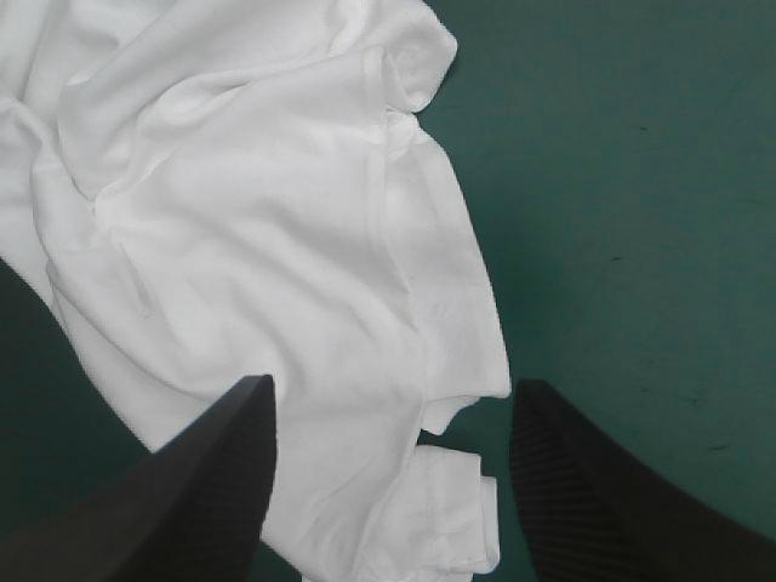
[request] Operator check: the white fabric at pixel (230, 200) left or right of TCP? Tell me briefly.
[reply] For the white fabric at pixel (230, 200), it's left.
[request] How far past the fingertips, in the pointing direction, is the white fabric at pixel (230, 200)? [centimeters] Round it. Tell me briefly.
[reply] Around 16 centimeters forward.
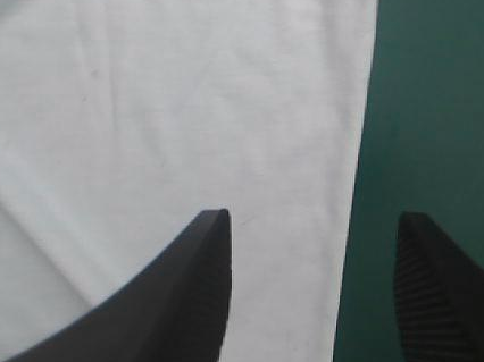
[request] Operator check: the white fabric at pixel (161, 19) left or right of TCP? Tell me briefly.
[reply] For the white fabric at pixel (161, 19), it's left.
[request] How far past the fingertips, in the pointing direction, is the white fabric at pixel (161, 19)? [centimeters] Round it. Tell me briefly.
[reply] Around 20 centimeters forward.
